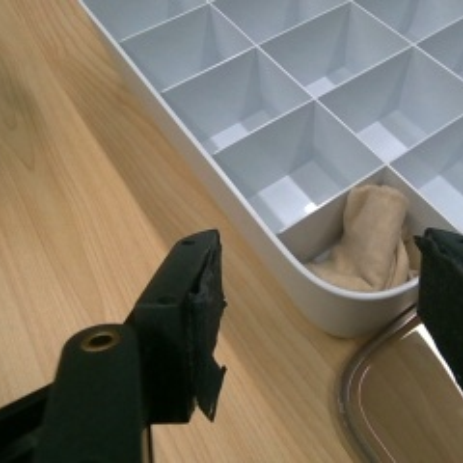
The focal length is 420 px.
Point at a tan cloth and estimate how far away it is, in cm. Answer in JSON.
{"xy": [365, 265], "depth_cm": 20.4}
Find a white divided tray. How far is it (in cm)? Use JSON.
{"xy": [458, 101], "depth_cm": 26.0}
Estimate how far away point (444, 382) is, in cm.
21.9
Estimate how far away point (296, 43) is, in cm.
29.4
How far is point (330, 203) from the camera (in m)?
0.21
